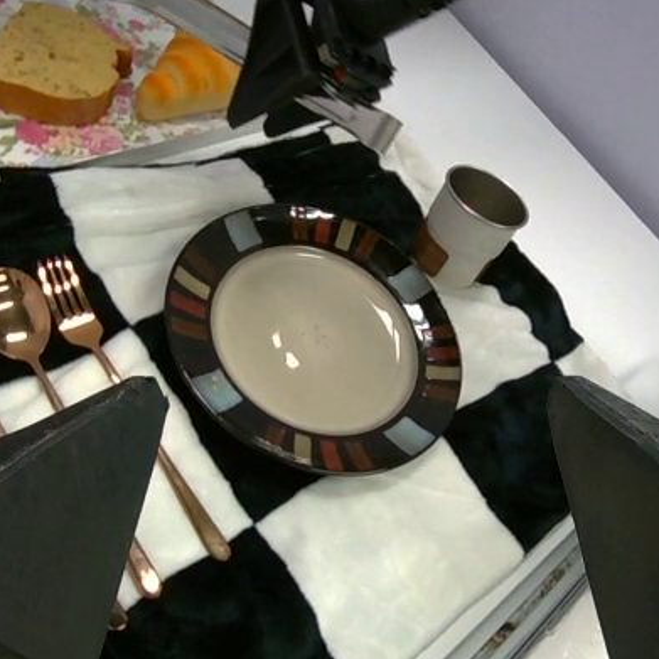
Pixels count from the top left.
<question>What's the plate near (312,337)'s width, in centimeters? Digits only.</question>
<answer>21.9</answer>
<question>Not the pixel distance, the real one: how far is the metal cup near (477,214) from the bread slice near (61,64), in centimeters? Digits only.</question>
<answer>35.4</answer>
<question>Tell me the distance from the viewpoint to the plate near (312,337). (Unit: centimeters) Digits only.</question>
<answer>47.5</answer>
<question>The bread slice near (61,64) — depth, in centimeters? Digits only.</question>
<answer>50.5</answer>
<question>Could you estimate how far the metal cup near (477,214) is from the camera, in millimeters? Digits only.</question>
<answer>570</answer>
